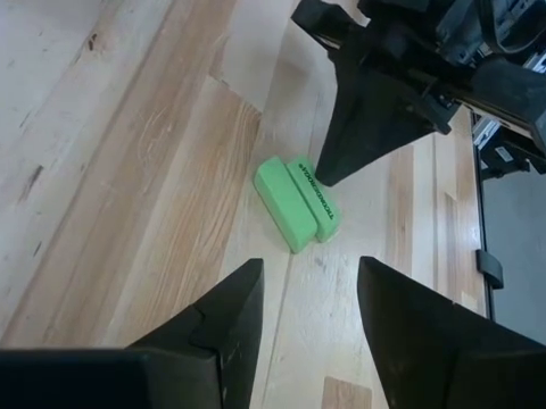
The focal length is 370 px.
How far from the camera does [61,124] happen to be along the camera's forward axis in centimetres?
16.5

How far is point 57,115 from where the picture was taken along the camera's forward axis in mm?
165

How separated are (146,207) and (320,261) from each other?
4.72 inches

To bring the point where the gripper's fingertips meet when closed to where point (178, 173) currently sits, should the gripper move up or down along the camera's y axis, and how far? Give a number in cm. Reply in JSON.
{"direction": "up", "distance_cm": 3.7}

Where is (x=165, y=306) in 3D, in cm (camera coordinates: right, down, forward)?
(-5.0, 4.8, 17.3)

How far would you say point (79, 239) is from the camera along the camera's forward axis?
15.7 cm

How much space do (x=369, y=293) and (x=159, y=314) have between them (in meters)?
0.111

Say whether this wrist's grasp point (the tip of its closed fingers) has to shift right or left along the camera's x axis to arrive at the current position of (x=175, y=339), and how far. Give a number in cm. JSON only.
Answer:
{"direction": "left", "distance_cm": 2.8}

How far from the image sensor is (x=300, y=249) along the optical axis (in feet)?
0.763

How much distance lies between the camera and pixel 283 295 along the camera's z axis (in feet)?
0.716

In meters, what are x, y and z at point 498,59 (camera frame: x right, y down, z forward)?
(0.100, -0.064, 0.160)

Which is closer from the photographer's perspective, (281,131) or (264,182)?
(264,182)

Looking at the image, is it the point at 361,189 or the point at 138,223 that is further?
the point at 361,189

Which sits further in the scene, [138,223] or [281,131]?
[281,131]

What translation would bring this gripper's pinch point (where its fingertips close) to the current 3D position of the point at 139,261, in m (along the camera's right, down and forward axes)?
(-0.074, 0.006, 0.061)

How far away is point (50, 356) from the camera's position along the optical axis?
0.035 meters

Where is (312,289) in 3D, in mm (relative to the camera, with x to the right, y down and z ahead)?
(25, 54, 234)

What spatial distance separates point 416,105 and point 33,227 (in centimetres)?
18.8

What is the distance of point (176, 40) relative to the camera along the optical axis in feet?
0.713

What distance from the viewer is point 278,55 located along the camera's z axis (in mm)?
274

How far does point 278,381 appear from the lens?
200 mm

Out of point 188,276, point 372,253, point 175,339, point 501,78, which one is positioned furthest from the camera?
point 372,253

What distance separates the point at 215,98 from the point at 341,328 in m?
0.168

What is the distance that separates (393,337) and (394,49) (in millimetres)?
176

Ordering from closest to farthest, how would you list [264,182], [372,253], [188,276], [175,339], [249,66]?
[175,339] → [188,276] → [264,182] → [249,66] → [372,253]

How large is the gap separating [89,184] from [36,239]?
3.1cm

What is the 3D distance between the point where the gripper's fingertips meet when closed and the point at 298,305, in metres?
0.122
